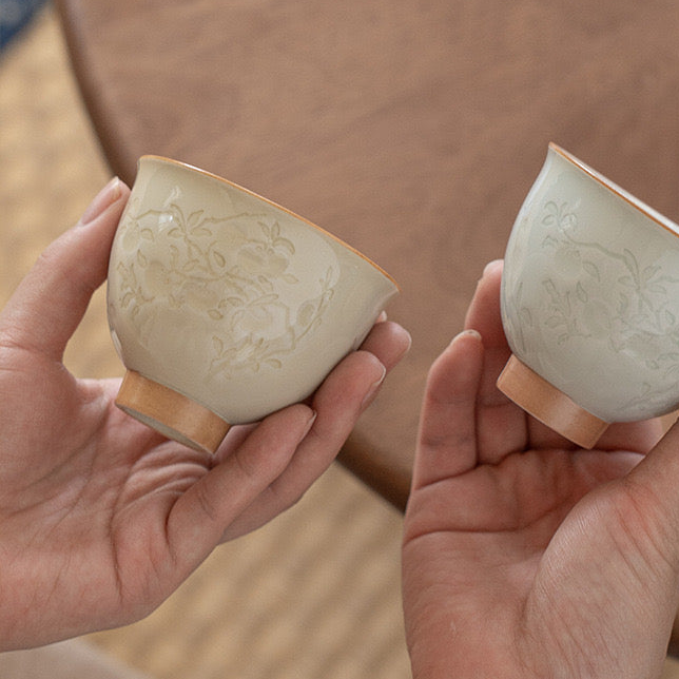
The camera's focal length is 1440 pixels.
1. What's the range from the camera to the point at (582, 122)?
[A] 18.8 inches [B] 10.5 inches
[A] 18.8 inches
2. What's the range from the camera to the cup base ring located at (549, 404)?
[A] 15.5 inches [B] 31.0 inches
[A] 15.5 inches
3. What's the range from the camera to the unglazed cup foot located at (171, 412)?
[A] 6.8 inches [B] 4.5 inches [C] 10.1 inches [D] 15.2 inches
[D] 15.2 inches
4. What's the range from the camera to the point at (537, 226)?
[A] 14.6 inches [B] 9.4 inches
[A] 14.6 inches
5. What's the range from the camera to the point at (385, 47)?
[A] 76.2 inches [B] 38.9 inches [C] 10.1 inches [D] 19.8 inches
[D] 19.8 inches
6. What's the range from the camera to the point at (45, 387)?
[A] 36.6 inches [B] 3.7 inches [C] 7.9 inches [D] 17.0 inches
[D] 17.0 inches
